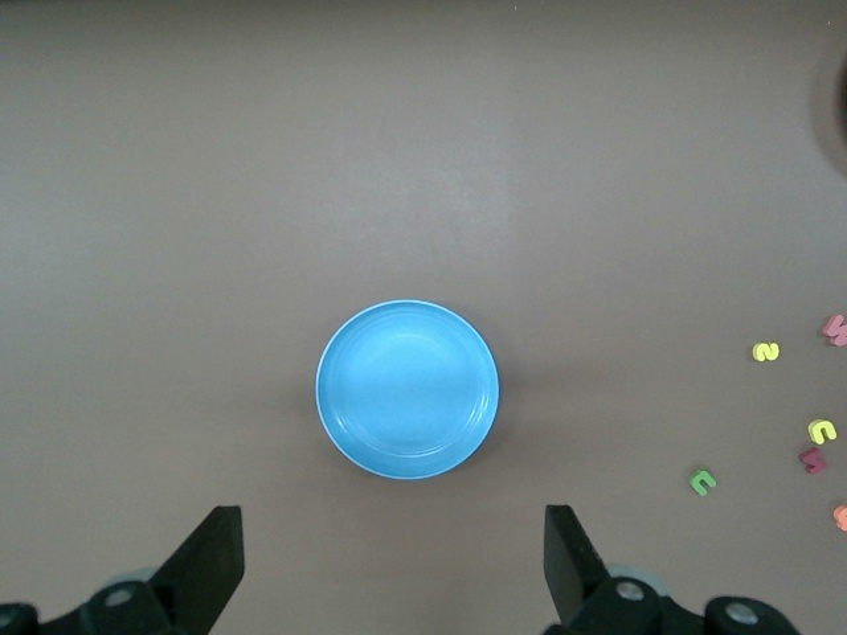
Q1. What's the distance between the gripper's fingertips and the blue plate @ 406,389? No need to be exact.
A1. 41 centimeters in a straight line.

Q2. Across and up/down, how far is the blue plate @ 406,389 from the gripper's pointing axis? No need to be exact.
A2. The gripper should go 1 centimeter left and 5 centimeters down.

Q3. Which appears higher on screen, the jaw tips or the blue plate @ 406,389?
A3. The blue plate @ 406,389 is higher in the image.

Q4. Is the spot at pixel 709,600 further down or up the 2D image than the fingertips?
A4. The spot at pixel 709,600 is further down in the 2D image.

